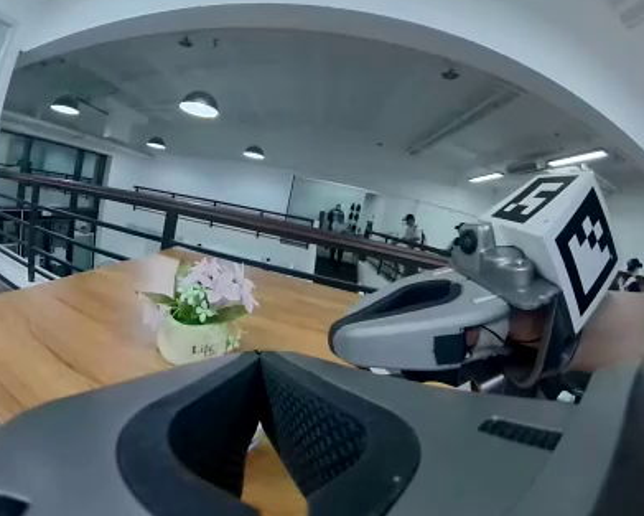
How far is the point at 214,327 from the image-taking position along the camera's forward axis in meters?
0.394

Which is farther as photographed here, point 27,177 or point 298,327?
point 27,177

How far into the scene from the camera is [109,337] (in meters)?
0.338

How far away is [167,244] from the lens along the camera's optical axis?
3.853 feet

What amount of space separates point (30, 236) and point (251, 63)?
3688mm

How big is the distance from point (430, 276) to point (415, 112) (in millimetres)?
4960

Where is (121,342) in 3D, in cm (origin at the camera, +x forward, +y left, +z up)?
(34.3, 34.9, -16.4)

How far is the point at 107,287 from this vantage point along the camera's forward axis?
48.8 cm

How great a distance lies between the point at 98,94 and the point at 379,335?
6.161 meters

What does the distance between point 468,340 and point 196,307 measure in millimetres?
335

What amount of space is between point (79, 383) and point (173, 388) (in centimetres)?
35.2

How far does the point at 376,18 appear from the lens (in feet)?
3.310

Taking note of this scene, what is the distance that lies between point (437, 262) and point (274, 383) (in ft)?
4.225

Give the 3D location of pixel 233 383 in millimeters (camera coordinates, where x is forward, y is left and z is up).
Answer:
(84, 31, -48)

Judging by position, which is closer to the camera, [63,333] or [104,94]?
[63,333]

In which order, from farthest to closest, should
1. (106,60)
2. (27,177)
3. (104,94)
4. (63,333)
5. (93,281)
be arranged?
(104,94) → (106,60) → (27,177) → (93,281) → (63,333)

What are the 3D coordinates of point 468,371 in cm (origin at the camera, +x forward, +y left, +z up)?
(17.1, -10.9, -8.2)

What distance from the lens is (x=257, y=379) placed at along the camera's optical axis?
3.94 inches

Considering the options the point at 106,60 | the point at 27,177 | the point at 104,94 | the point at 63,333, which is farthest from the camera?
the point at 104,94

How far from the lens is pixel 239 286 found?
15.20 inches

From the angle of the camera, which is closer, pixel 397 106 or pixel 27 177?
pixel 27 177

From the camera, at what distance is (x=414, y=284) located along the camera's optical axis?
20.5cm

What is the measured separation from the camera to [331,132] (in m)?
5.223
